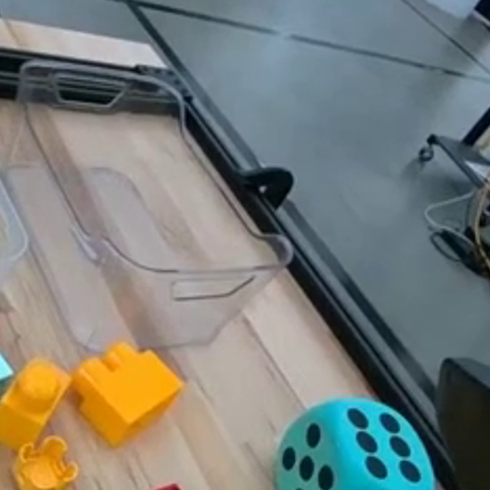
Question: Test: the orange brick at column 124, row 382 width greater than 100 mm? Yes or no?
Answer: no

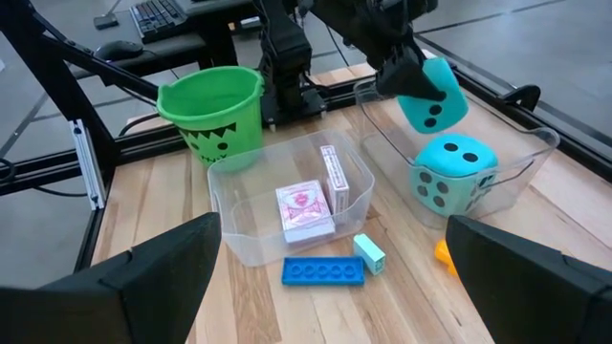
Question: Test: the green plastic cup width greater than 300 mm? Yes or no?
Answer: no

